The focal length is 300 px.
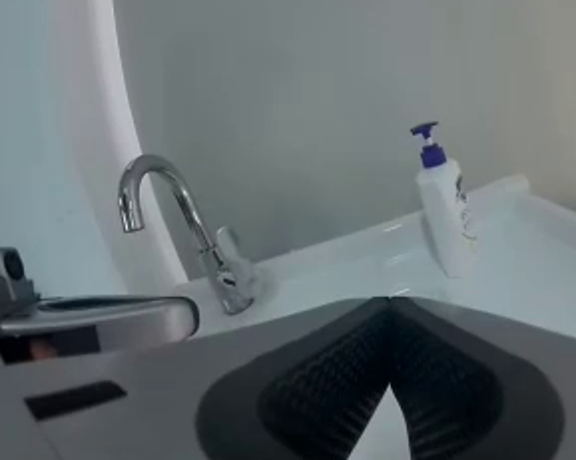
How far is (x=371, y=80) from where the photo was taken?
0.518 m

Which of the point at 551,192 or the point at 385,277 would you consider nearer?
the point at 385,277

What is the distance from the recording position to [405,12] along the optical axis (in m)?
0.455

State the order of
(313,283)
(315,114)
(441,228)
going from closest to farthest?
1. (441,228)
2. (313,283)
3. (315,114)

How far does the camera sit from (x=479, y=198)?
42.9cm

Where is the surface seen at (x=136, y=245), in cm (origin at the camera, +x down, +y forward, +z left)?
(4.3, 66.7, 31.8)

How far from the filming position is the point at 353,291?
16.66 inches

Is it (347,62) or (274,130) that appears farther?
(274,130)

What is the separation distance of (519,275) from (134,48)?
0.840m

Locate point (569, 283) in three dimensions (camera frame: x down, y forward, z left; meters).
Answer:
(0.077, 0.227, -0.273)

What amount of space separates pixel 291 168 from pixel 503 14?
565mm

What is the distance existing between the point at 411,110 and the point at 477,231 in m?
0.275

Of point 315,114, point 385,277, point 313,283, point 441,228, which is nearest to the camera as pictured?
point 441,228

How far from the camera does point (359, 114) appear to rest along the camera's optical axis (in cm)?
54.6

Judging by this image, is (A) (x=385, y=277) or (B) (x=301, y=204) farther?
(B) (x=301, y=204)

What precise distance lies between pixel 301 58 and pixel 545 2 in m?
0.571

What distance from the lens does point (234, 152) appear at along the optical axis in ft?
2.075

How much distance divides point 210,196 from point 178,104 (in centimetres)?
20.5

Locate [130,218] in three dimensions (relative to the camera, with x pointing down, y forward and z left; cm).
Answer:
(-0.6, 33.1, 16.6)

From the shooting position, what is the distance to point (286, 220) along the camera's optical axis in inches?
25.73

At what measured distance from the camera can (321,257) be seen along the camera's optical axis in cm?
51.5

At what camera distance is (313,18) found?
0.504 metres

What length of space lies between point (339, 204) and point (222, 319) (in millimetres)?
302
